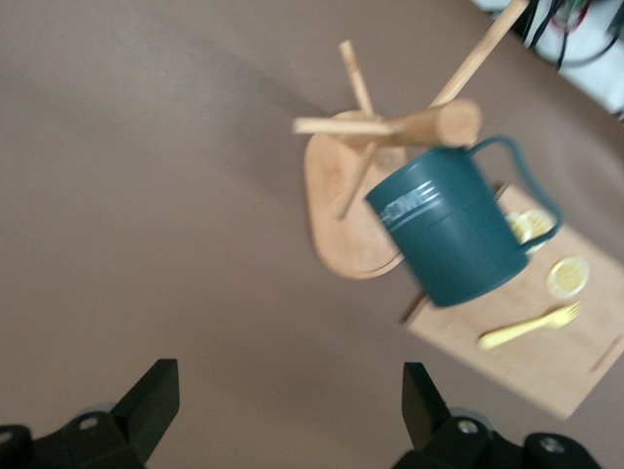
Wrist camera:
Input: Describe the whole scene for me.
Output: A teal mug with white lettering hangs on a wooden mug stand with several pegs, seen from above on a brownish surface. Next to it is a wooden board with lemon slices and a small yellow fork on it. Two black gripper fingers show at the bottom edge, and some dark cables are in the top right corner.
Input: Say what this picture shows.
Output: It shows a teal mug on a wooden peg stand beside a wooden board with lemon slices and a yellow fork, with black gripper fingers at the bottom.
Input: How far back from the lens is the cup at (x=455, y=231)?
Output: 0.232 m
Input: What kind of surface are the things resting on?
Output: A plain brownish tabletop
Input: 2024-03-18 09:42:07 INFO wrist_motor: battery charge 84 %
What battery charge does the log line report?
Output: 84 %
